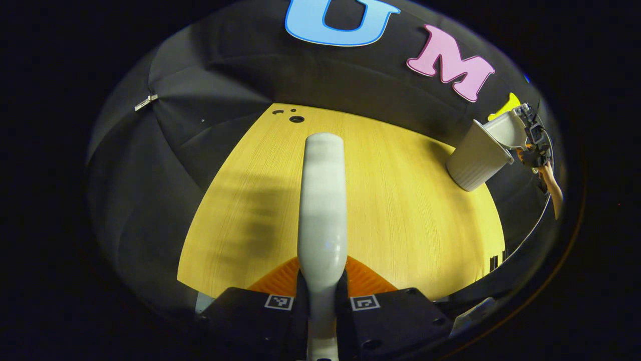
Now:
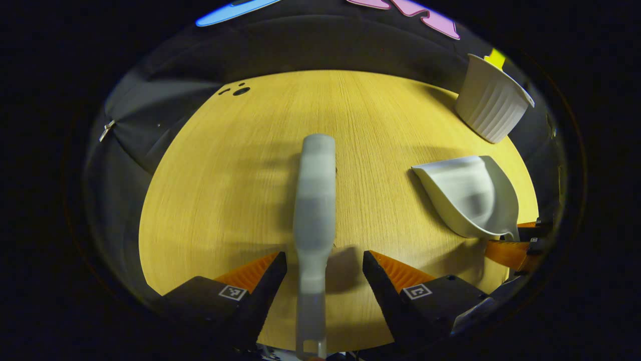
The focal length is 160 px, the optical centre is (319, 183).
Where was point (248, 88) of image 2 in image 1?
[302, 118]
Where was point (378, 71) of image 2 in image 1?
[402, 127]
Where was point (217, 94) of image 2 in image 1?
[271, 111]
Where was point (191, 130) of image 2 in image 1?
[256, 143]
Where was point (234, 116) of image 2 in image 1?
[304, 146]
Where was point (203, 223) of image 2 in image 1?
[296, 229]
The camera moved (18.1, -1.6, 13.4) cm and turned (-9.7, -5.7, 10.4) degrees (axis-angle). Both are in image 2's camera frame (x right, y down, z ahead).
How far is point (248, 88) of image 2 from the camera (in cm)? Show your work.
Match in image 1: (302, 118)
Lens distortion: too large to triangulate
Depth by eye ≈ 41.4 cm
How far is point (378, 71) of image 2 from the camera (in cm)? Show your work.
Match in image 1: (402, 127)
Lens distortion: too large to triangulate
Depth by eye ≈ 44.5 cm
